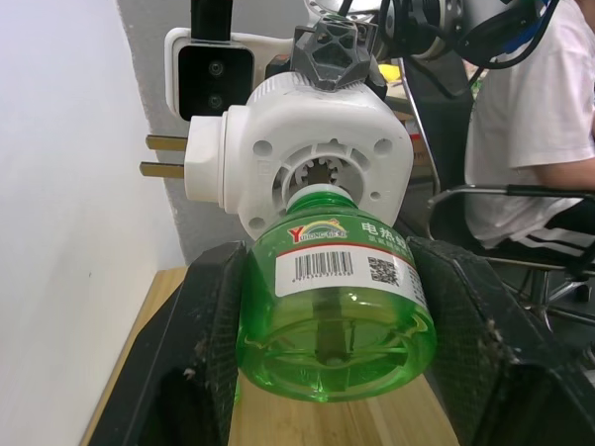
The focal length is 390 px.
The range from the camera to the surface at <19, 405> is 10.6 in.
The depth of the white shirt @ <533, 114> is 32.0 in.
In terms of distance to the camera, between the surface at <525, 139> and the surface at <263, 235> the larger belongs to the surface at <525, 139>.
The distance from the camera to the surface at <551, 70> is 31.1 in.
The camera sees the surface at <283, 382> at a depth of 3.3 in.
In terms of distance to the camera, between the surface at <201, 286> and the surface at <206, 73> the larger belongs to the surface at <206, 73>.
The direct distance between the surface at <206, 73> and the white shirt @ <533, 114> works out to 32.9 in.
